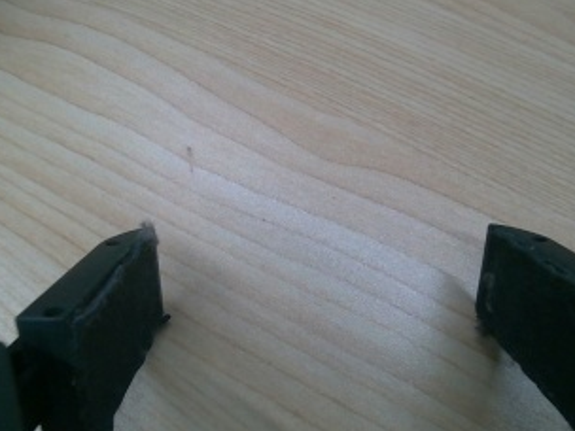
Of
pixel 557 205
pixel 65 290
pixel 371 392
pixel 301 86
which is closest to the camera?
pixel 65 290

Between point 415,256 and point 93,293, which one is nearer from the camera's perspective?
point 93,293

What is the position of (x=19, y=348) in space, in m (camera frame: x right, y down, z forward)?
(-0.039, 0.019, 0.059)

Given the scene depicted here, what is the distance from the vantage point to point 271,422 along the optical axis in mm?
95

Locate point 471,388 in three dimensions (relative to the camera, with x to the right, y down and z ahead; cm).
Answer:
(4.5, 4.2, 10.0)

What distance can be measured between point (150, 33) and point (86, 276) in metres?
0.123

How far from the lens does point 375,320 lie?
0.107 metres

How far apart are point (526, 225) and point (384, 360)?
60 millimetres

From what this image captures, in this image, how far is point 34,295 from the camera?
10.8 cm

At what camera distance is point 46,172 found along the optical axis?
0.417 feet

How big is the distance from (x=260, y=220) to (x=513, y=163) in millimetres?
83

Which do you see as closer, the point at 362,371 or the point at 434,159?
the point at 362,371

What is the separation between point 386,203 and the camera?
124 millimetres

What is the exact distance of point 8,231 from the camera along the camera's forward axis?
11.7cm

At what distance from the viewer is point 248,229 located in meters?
0.119

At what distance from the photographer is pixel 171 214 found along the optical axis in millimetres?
121

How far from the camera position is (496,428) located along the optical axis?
0.096m

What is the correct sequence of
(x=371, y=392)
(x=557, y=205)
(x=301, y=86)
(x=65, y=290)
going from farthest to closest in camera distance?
(x=301, y=86), (x=557, y=205), (x=371, y=392), (x=65, y=290)

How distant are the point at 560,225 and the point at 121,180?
0.435 feet

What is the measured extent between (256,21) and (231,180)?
75 mm

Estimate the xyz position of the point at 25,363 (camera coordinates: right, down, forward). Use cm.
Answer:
(-3.8, 2.1, 5.8)

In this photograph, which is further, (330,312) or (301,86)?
(301,86)

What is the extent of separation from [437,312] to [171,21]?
0.144 m
